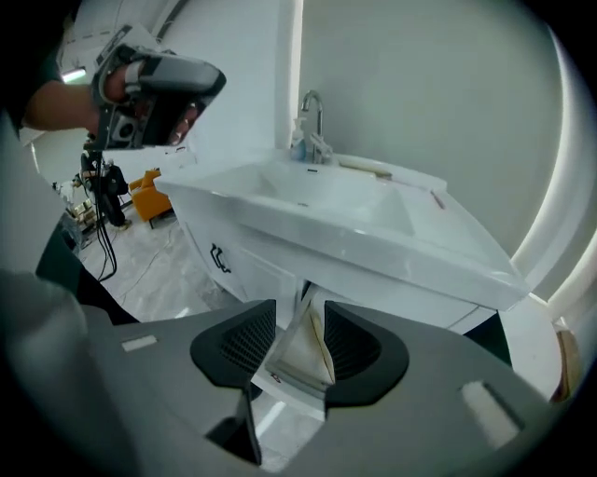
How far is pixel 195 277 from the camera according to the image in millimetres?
1164

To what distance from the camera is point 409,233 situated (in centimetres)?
20.6

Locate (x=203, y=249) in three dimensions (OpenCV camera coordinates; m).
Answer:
(-0.476, 0.072, 0.622)

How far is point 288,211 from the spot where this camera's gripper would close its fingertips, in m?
0.113

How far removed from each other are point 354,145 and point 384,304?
26.94 inches

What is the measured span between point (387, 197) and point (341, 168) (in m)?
0.201

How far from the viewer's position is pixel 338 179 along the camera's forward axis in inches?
19.12

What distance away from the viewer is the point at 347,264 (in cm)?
20.0

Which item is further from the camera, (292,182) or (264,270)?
(292,182)

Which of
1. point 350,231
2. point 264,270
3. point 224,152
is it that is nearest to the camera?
point 350,231

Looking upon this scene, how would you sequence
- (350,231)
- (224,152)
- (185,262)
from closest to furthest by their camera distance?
1. (350,231)
2. (224,152)
3. (185,262)

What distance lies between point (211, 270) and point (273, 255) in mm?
710

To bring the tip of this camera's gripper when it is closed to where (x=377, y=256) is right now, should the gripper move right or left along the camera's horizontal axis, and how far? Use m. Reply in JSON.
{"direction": "right", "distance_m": 0.099}

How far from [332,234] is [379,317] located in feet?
0.366

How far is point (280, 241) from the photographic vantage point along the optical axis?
0.254 metres

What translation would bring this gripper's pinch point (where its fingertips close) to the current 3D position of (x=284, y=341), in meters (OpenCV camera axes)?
(-0.024, 0.180, 0.156)

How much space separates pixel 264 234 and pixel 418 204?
1.260 ft

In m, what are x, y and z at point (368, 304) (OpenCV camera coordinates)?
(0.124, 0.124, 0.221)

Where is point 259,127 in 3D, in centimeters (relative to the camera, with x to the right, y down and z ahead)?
(-20.4, -55.7, 60.8)

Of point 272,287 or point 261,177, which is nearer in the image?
point 272,287

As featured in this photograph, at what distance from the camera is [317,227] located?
0.566ft

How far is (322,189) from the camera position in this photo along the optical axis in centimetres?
52.3

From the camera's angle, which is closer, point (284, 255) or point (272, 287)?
point (284, 255)

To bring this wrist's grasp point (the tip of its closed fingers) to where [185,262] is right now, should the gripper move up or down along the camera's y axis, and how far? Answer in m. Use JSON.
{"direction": "down", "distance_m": 0.259}

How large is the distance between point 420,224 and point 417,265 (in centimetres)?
13.8

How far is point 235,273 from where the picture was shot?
1.671 feet

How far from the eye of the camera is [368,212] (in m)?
0.456
